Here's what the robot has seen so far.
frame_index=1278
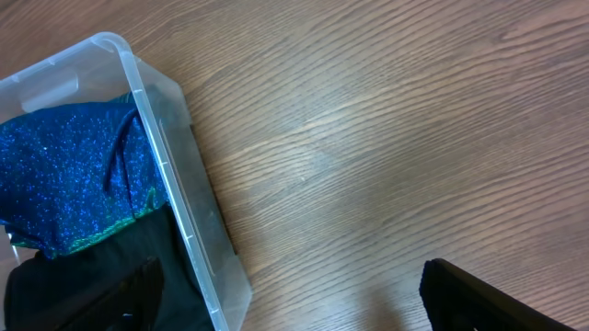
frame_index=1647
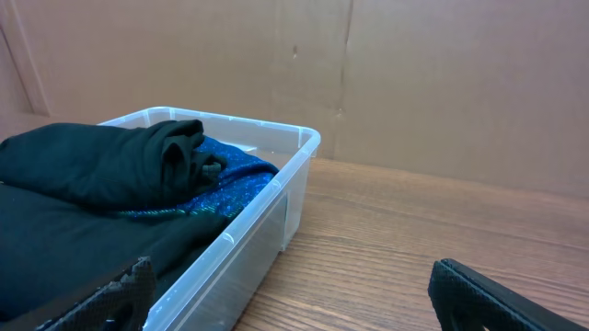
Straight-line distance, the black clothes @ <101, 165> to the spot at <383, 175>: 47.7 centimeters.
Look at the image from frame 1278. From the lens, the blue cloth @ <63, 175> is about 34.0 centimeters away.
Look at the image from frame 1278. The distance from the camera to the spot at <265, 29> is 41.9 centimeters.
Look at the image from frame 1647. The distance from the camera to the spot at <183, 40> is 64.9 centimeters.
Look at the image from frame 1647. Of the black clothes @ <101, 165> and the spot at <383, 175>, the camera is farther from the spot at <383, 175>.
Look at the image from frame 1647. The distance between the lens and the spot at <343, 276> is 34.5 centimeters.
